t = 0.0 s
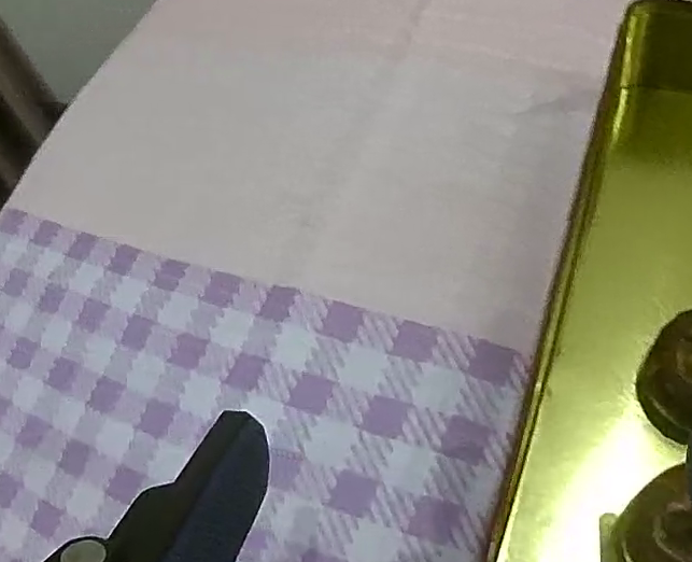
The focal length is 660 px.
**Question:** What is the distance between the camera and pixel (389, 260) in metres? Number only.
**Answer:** 0.229

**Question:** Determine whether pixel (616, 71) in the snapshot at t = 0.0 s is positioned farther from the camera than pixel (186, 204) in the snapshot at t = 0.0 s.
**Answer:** no

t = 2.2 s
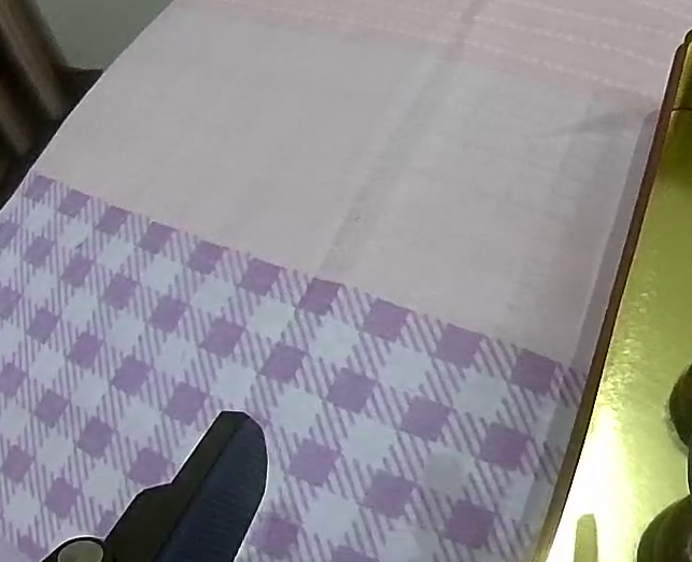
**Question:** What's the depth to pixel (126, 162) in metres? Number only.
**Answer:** 0.280

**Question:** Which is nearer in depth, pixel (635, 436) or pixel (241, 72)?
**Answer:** pixel (635, 436)

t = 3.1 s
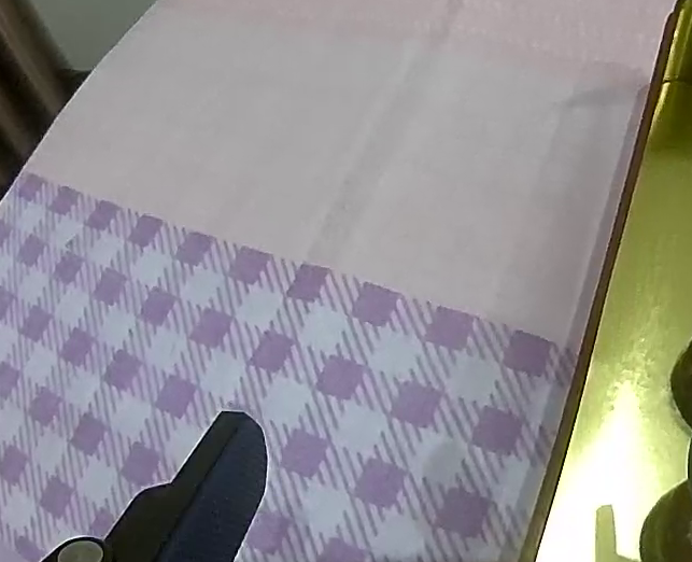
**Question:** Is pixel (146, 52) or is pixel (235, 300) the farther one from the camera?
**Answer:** pixel (146, 52)

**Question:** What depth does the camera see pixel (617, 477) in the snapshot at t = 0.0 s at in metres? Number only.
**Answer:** 0.175

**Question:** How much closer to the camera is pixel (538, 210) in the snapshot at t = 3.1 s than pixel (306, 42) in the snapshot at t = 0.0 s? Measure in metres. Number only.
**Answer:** 0.082

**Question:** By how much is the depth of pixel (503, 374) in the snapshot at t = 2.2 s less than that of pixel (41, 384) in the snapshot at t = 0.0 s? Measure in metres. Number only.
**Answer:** 0.038

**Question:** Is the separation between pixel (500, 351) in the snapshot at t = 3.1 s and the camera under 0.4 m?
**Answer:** yes

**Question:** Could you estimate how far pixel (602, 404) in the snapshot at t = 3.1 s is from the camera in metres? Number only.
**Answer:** 0.182

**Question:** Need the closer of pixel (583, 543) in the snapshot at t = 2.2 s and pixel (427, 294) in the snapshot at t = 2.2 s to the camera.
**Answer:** pixel (583, 543) in the snapshot at t = 2.2 s

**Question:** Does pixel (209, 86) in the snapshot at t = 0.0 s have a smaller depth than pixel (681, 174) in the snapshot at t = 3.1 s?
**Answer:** no

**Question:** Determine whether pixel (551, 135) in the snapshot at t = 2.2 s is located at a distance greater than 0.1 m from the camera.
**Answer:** yes

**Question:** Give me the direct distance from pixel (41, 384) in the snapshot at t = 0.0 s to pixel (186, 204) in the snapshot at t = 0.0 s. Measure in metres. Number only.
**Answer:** 0.094

